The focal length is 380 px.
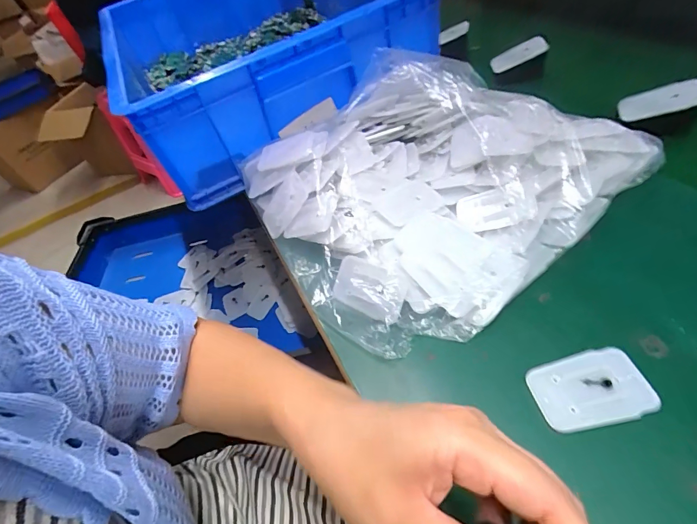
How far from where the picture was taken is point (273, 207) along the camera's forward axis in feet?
1.369

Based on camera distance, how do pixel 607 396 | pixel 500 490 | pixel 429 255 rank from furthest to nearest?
pixel 429 255, pixel 607 396, pixel 500 490

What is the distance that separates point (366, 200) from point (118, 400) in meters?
0.266

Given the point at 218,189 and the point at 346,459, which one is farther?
the point at 218,189

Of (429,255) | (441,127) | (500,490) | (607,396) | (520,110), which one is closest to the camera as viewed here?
(500,490)

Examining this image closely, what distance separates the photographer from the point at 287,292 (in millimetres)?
712

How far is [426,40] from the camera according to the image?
52.3cm

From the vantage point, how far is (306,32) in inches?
15.70

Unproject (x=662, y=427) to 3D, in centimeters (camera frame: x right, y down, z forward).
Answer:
(18.9, 9.9, 22.5)

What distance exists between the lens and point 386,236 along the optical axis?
337 millimetres

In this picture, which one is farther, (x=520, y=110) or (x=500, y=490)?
(x=520, y=110)

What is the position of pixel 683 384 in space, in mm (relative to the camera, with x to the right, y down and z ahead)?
(213, 77, 238)

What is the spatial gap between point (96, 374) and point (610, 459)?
298 mm

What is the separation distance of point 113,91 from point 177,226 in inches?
21.76

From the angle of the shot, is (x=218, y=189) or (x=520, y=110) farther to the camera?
(x=218, y=189)

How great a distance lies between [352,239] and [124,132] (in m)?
2.003

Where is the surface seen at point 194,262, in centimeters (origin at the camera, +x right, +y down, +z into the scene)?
(-33.9, 0.1, 82.3)

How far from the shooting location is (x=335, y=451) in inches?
6.14

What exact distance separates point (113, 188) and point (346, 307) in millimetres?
2562

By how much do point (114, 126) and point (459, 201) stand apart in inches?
81.38

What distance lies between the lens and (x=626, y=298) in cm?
28.2

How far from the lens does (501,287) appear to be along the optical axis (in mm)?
299

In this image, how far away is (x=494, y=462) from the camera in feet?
0.451
